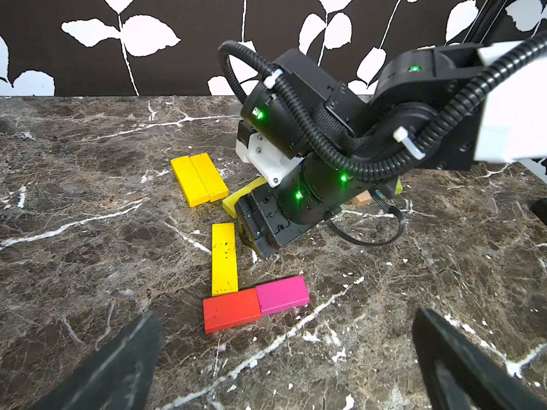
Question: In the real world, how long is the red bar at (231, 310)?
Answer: 5.9 centimeters.

